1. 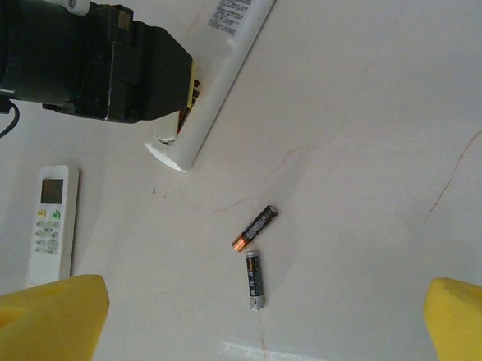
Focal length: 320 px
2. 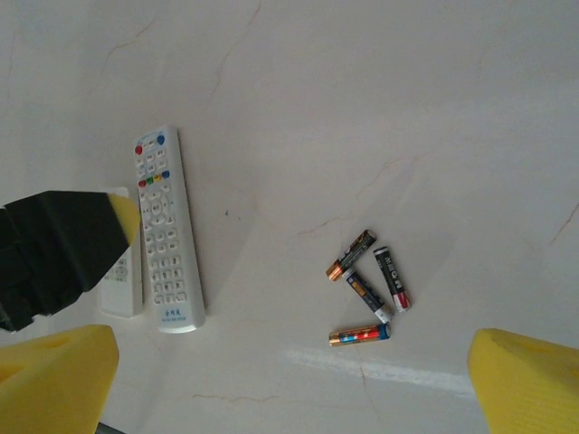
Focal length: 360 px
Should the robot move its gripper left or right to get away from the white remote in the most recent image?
right
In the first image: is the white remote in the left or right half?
left
